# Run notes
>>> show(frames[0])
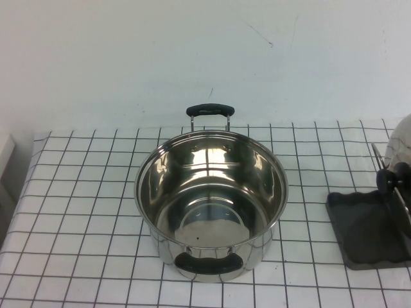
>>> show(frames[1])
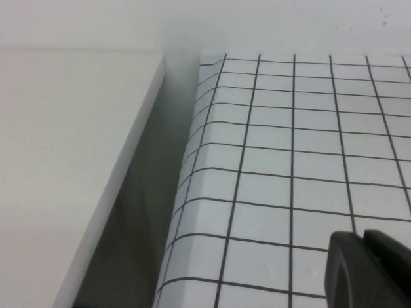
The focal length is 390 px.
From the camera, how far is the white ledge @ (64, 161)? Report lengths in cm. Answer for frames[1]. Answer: 40.5
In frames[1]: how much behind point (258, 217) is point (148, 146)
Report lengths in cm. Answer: 35.7
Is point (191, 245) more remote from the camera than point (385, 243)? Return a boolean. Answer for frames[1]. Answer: true
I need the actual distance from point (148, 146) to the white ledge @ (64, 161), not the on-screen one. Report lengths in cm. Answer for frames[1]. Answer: 29.2
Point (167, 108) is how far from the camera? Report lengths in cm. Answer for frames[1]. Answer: 64.6
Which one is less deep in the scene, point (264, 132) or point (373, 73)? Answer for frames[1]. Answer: point (264, 132)
